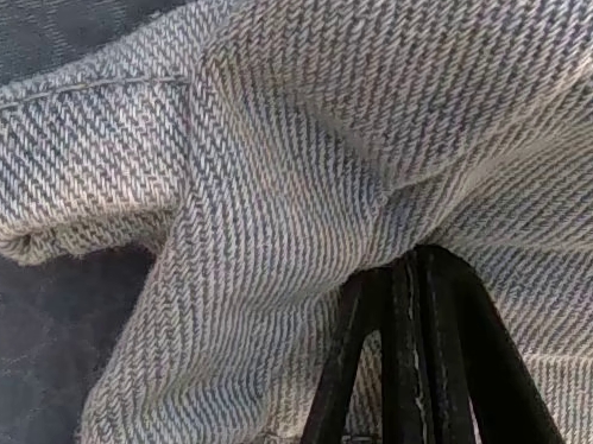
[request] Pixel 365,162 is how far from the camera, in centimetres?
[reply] About 9.5 centimetres.
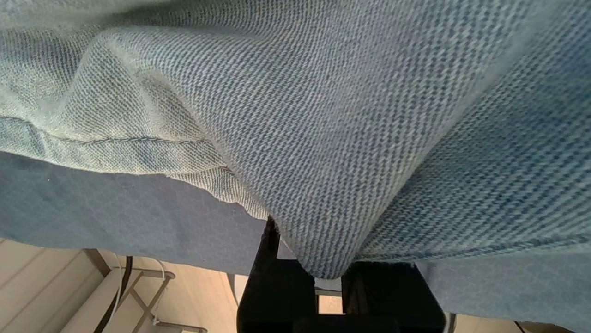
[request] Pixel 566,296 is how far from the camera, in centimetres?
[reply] About 12.9 centimetres.
